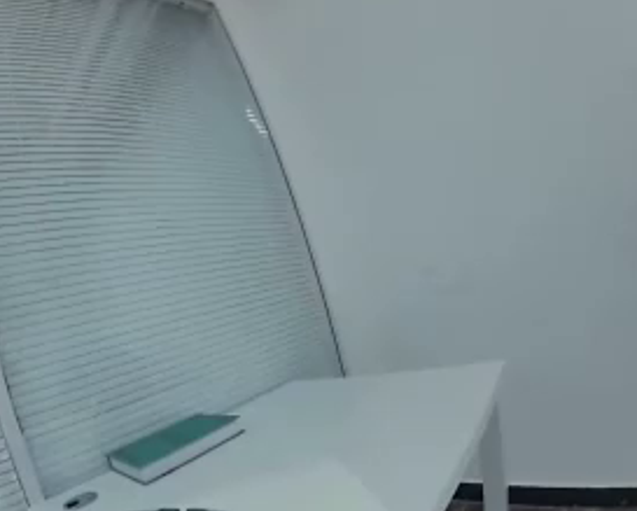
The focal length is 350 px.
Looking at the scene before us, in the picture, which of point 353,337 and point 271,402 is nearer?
point 271,402

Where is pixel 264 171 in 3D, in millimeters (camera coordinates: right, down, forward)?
(-184, -310, 1311)

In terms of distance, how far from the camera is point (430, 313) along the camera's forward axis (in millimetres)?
1209

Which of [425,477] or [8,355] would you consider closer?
[425,477]

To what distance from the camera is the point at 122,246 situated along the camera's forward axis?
0.764 m

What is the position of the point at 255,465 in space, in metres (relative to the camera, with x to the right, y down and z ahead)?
(-0.080, 0.327, 0.490)

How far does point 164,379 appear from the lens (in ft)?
2.409

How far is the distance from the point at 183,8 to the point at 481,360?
173.3 centimetres

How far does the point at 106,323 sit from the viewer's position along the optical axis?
66.6 centimetres

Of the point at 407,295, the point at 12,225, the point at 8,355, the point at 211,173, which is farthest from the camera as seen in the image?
the point at 407,295

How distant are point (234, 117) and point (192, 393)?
996mm

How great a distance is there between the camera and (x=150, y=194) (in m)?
0.881

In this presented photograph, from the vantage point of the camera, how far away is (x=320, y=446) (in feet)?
1.725

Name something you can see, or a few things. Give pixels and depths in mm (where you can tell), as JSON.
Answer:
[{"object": "cream panel", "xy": [327, 493]}, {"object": "green book", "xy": [178, 444], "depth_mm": 557}]

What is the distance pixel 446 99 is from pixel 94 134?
41.68 inches

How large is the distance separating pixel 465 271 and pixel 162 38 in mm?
1298

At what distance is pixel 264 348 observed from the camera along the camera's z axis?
1022 mm

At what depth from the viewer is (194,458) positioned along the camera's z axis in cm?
54.3
